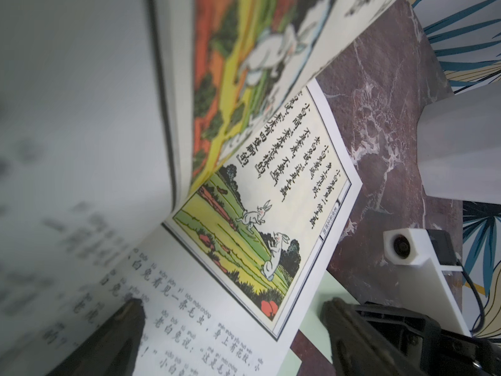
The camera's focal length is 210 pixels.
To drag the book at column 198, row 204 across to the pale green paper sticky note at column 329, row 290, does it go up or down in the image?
down
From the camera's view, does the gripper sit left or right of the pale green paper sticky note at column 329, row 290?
left
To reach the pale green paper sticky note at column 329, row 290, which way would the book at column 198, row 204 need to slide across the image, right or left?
right
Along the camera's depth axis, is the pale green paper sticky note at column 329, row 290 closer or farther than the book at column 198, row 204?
farther
